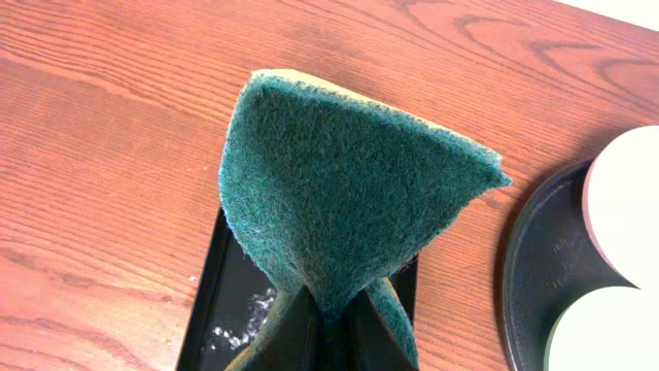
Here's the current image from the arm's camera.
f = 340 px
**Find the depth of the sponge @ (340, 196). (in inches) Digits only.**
3

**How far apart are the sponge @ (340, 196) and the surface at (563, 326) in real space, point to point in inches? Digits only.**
14

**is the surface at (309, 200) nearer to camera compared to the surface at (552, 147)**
Yep.

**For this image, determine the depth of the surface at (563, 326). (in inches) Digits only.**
13

